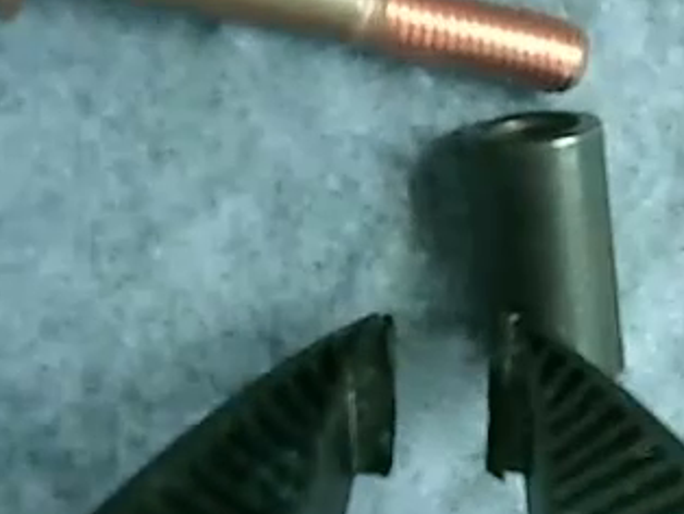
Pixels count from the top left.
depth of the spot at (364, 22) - 113 mm.
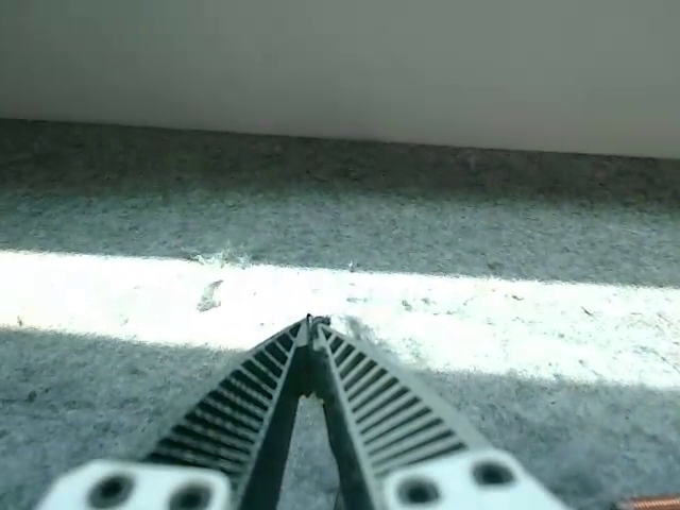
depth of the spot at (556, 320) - 289 mm.
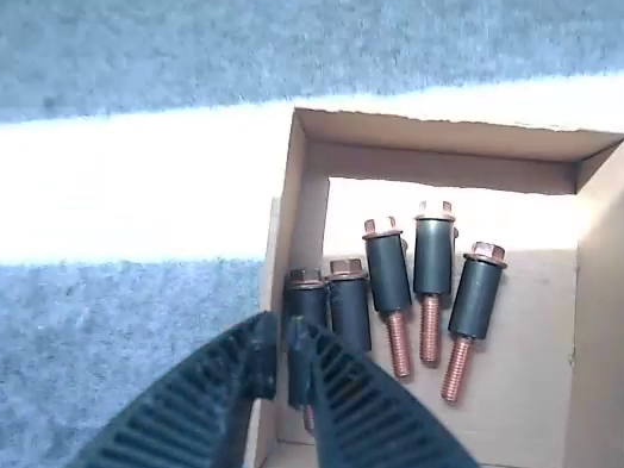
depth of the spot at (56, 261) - 275 mm.
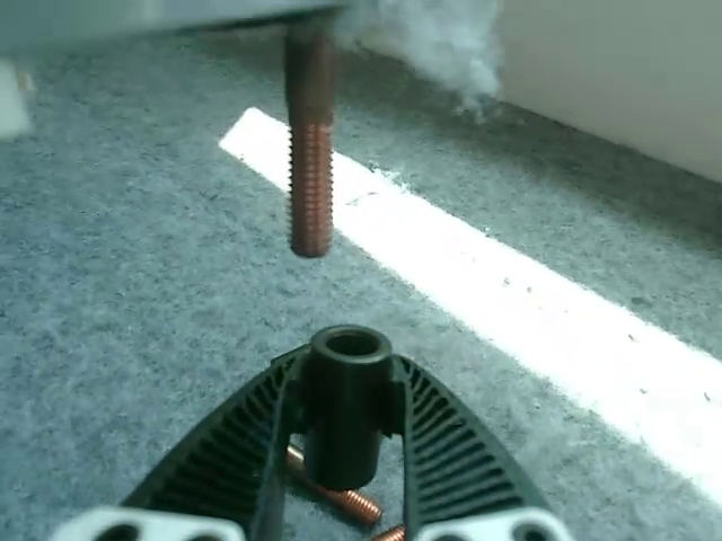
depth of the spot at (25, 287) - 279 mm.
